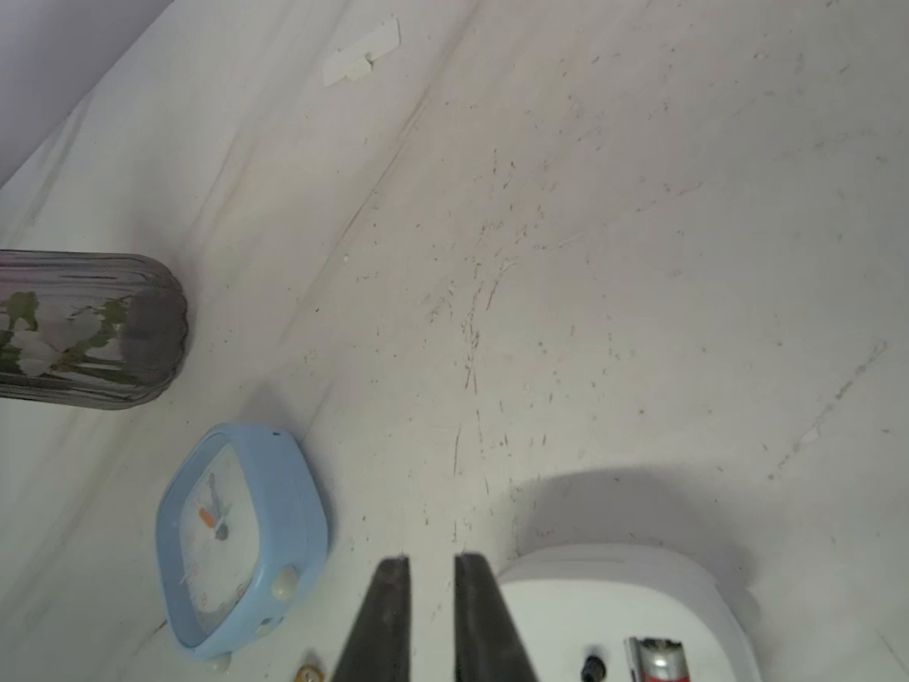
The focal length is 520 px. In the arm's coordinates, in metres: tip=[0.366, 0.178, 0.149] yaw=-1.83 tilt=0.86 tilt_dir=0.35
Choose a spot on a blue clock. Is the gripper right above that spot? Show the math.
Blue clock: at (243, 522)
Going straight down, the gripper lands at: (615, 492)
Gap right in the image ≈ -0.176 m
Gap up in the image ≈ -0.025 m
Image right, in the arm's axes = (cos(yaw), sin(yaw)) = (cos(-1.83), sin(-1.83)) = (-0.256, -0.967)
Image up, in the arm's axes = (-sin(yaw), cos(yaw)) = (0.967, -0.256)
Move = gap right · image right + gap up · image up = -0.176 · (-0.256, -0.967) + (-0.025) · (0.967, -0.256) = (0.021, 0.177) m
Goal = tip + move = (0.366, 0.178) + (0.021, 0.177) = (0.387, 0.355) m
Length of the move = √(0.021² + 0.177²) = 0.178 m
Lined up (within 0.02 m)? 0.178 ≥ 0.02, so no
